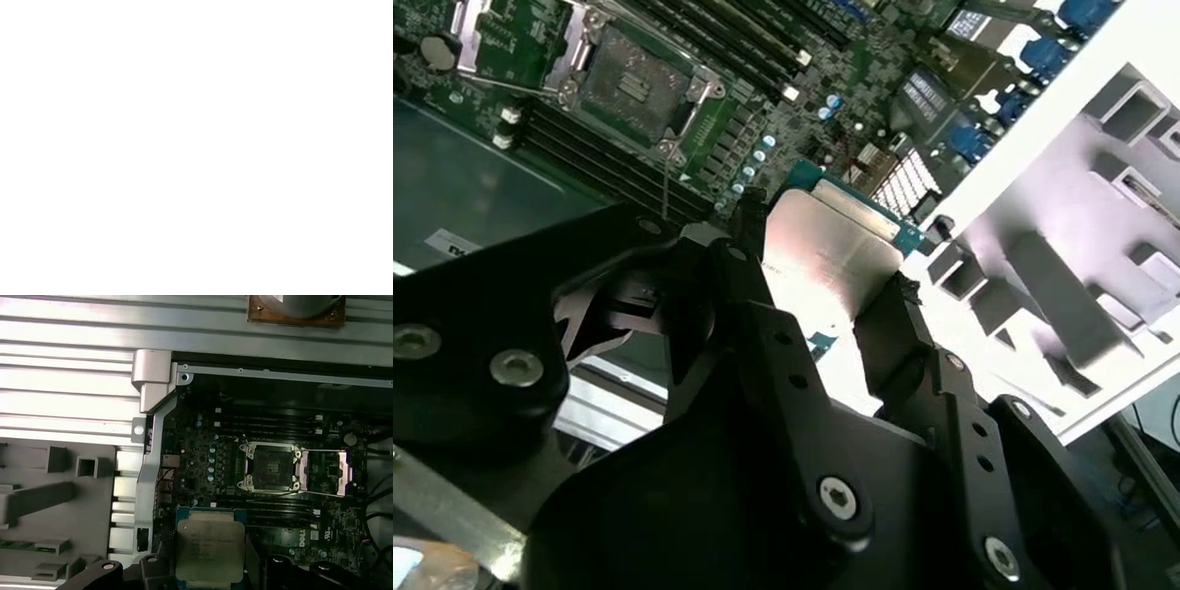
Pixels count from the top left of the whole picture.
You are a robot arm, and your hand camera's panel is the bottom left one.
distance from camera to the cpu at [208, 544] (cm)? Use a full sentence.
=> The estimated depth of the cpu at [208, 544] from the camera is 15.1 cm.
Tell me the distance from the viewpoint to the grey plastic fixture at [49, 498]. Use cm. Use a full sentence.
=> The distance from the camera to the grey plastic fixture at [49, 498] is 31.7 cm.
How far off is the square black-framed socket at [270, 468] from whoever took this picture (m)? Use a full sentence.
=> The square black-framed socket at [270, 468] lies at roughly 0.360 m from the camera.
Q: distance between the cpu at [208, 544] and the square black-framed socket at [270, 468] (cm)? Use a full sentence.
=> The segment joining the cpu at [208, 544] and the square black-framed socket at [270, 468] has a length of 23.5 cm.
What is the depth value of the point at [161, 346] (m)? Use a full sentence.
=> The range from the camera to the point at [161, 346] is 0.394 m.
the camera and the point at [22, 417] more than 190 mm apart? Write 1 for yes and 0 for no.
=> 1
